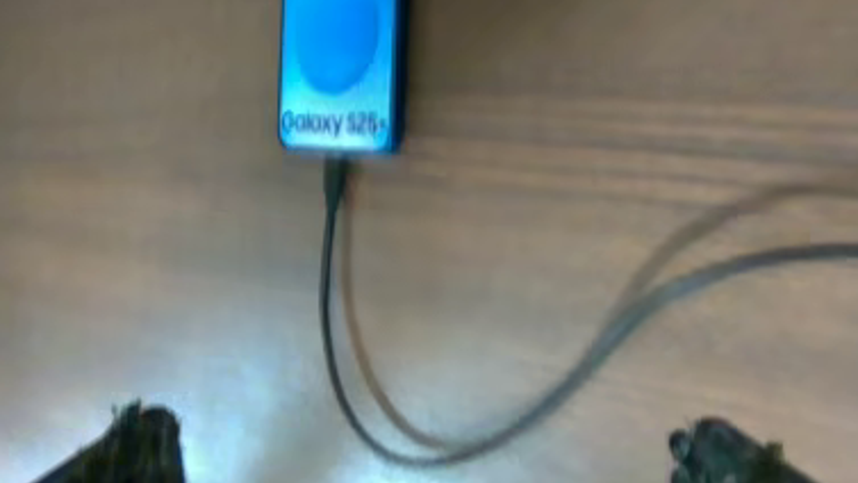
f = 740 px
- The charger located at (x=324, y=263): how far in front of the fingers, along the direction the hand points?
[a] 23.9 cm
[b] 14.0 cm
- [a] 23.9 cm
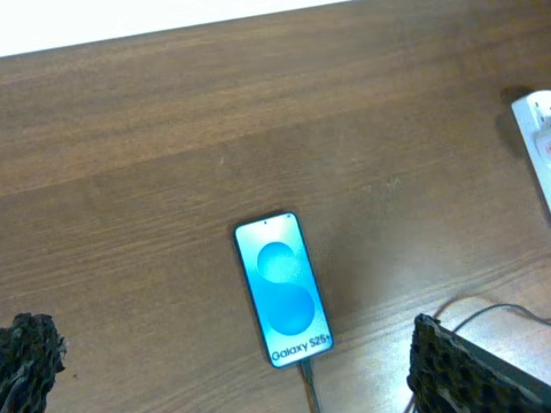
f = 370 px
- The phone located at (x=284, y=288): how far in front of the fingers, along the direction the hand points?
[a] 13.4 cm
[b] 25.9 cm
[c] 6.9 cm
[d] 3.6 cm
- [b] 25.9 cm
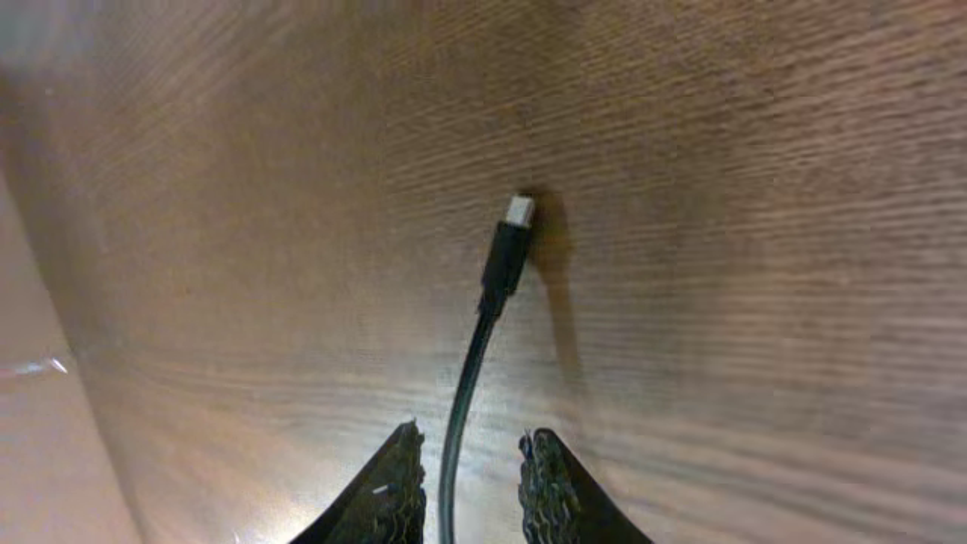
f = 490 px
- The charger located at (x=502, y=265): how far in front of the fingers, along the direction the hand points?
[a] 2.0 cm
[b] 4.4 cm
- [b] 4.4 cm
